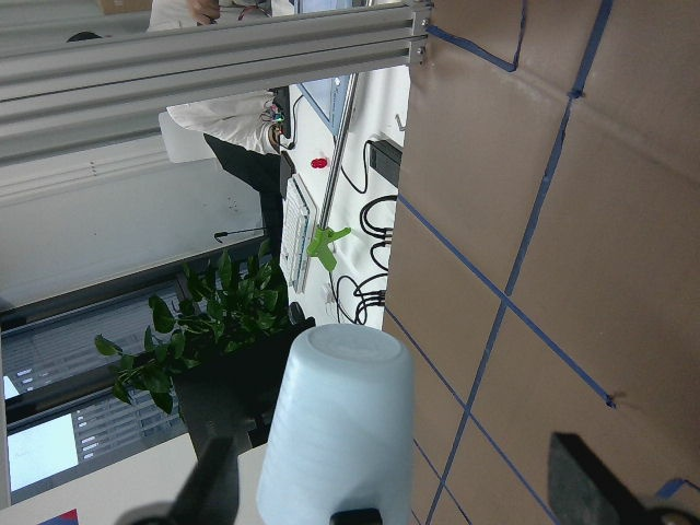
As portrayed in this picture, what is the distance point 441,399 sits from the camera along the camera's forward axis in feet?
2.712

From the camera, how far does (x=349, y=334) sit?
26.0 centimetres

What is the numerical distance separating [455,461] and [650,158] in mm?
620

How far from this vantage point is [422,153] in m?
0.663

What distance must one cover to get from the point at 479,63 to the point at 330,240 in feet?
1.975

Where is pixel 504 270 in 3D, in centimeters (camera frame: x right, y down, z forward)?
(17.6, 0.9, 58.7)

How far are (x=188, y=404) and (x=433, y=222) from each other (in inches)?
27.23

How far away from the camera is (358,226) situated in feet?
3.580

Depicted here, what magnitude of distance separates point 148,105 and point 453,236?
0.388 m

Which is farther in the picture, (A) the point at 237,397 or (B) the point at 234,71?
(A) the point at 237,397

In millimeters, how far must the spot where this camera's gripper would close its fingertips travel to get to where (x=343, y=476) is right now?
75

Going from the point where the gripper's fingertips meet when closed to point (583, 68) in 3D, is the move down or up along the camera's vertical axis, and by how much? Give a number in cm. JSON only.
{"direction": "up", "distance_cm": 21.8}

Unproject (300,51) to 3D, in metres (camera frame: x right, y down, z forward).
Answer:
(-0.052, -0.211, 0.510)

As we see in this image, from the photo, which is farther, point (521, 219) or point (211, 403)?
point (211, 403)

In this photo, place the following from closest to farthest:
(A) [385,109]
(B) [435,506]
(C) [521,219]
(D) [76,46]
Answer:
(D) [76,46]
(C) [521,219]
(A) [385,109]
(B) [435,506]

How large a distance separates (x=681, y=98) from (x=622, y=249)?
132mm

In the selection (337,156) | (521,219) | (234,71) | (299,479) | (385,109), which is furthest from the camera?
(337,156)

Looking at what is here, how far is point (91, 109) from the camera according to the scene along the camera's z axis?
44.8cm

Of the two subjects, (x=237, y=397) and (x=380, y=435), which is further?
(x=237, y=397)

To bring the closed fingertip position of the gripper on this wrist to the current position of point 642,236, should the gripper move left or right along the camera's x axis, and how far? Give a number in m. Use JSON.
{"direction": "right", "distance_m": 0.227}

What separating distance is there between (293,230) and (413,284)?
676 mm

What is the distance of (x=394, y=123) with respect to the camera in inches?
33.07

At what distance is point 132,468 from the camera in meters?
2.567

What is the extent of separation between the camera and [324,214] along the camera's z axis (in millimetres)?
1014

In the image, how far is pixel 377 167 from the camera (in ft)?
2.893

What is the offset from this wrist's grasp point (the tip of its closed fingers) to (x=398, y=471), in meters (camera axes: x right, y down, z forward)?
(0.010, 0.040, 0.077)

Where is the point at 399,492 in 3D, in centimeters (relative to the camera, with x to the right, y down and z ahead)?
(2.2, 10.9, 24.0)
